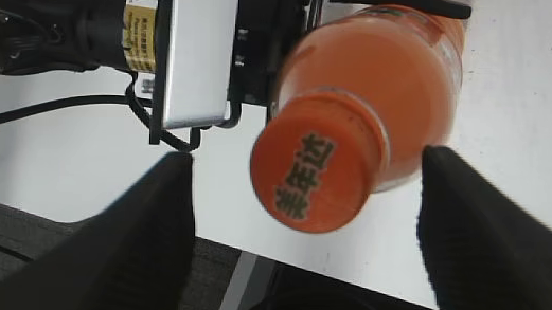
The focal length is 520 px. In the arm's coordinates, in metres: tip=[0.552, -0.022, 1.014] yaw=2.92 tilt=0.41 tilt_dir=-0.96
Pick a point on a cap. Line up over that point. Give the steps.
Cap: at (313, 176)
Where the gripper would land: (308, 190)
Error right in the picture ≈ 0.002 m
Error up in the picture ≈ 0.005 m
Picture right, in the arm's axes = (cos(yaw), sin(yaw)) = (cos(2.92), sin(2.92)) = (-0.976, 0.220)
Picture up, in the arm's axes = (-sin(yaw), cos(yaw)) = (-0.220, -0.976)
Move = error right · picture right + error up · picture up = 0.002 · (-0.976, 0.220) + 0.005 · (-0.220, -0.976) = (-0.003, -0.004) m
Target = tip + move = (0.552, -0.022) + (-0.003, -0.004) = (0.549, -0.026) m
Distance to move = √((-0.003)² + (-0.004)²) = 0.005 m
Lined up before the move (within 0.02 m)? 0.005 < 0.02, so yes
